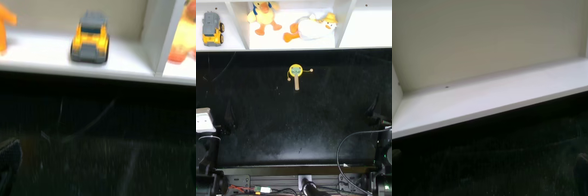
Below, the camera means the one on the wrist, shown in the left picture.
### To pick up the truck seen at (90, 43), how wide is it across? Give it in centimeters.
5.9 centimeters

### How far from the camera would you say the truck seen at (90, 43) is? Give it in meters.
0.295 meters

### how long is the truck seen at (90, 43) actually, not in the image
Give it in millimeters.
97 millimeters

